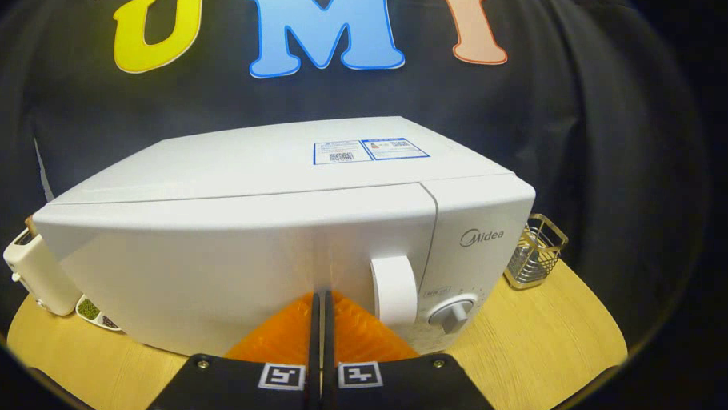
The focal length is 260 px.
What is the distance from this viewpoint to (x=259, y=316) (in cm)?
14.8

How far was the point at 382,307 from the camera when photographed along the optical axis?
0.12 meters

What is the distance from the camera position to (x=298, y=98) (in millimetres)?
494

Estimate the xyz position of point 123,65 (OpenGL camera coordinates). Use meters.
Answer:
(-0.572, 0.394, -0.336)

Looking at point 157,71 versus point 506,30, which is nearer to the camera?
point 157,71

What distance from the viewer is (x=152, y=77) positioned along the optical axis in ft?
1.26

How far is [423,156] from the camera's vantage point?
0.581 feet

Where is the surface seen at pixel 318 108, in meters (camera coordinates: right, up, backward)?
(-0.092, 0.233, -0.512)

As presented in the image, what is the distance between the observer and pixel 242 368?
62 mm

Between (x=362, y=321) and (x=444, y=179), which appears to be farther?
(x=444, y=179)

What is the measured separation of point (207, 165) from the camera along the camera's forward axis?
0.17 meters

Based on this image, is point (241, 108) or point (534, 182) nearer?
point (241, 108)

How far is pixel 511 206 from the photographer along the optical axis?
130mm

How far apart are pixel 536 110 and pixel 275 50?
67.9cm

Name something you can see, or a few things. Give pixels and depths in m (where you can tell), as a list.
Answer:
- round wooden tabletop [550,350]
- microwave [254,238]: 0.112 m
- timer knob [452,312]: 0.168 m
- cream-coloured appliance [38,274]
- wire basket [535,251]
- small dish [95,314]

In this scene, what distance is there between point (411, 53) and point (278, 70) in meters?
0.29

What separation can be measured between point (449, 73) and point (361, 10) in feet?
0.84

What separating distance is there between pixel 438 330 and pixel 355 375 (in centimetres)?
15.9
